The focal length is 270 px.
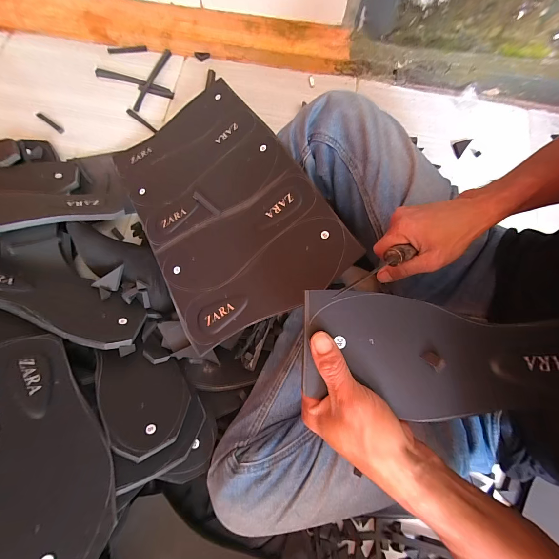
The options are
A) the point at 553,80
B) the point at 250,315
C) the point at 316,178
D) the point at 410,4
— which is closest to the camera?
the point at 250,315

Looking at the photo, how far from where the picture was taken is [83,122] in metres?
0.569

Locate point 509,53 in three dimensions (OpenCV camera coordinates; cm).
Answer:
(49.3, -48.4, 58.6)

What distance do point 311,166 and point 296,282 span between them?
177 mm

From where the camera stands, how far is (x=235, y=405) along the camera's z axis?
1.341 feet

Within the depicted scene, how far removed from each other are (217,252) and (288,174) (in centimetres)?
15.5

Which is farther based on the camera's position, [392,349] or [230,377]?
[230,377]

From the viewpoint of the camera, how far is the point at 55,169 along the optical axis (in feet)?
1.647

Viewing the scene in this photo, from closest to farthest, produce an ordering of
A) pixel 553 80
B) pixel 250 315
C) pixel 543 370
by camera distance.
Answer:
pixel 543 370
pixel 250 315
pixel 553 80

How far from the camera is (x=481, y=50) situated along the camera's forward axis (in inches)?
23.14

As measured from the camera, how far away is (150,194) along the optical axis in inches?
18.75

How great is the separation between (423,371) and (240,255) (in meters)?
0.265

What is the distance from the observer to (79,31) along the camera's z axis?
61.3 centimetres

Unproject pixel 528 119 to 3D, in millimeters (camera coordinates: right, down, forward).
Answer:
(560, -361, 617)

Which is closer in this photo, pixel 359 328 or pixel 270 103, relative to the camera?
pixel 359 328

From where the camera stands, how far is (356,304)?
0.235 m

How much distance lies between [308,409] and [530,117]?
0.817 m

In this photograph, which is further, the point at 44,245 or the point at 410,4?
the point at 410,4

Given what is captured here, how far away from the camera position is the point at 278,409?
0.353m

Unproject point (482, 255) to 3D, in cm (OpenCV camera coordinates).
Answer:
(27.0, -3.1, 36.5)

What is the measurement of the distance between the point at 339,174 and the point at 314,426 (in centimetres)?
33.6

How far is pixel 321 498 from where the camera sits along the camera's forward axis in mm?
301

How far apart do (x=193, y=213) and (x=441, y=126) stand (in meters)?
0.563
